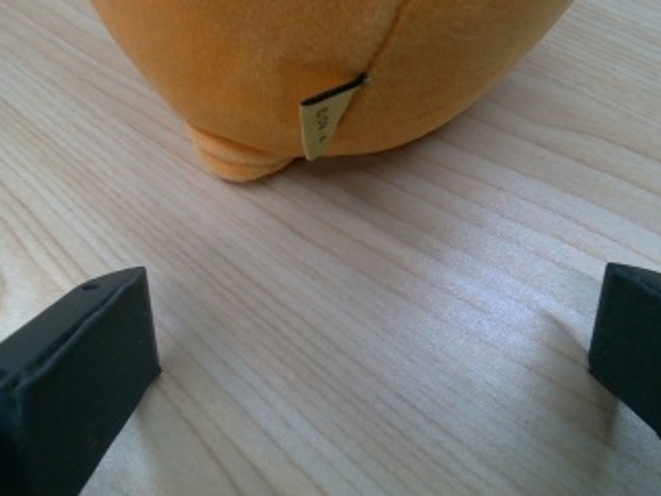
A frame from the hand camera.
The z-distance from the camera to the surface at (x=602, y=122) is 13 cm.
Of the small tag at (x=325, y=122) and the surface at (x=230, y=160), the one nearer the lens is the small tag at (x=325, y=122).
From the viewpoint of this photo, the surface at (x=393, y=244) is 11 cm away.
The z-distance from the camera to the surface at (x=517, y=242) is 11 cm.
The surface at (x=562, y=377) lies at roughly 9 cm from the camera.
The image puts the surface at (x=56, y=21) at a depth of 14 cm.
The camera sees the surface at (x=209, y=344) at a depth of 10 cm.
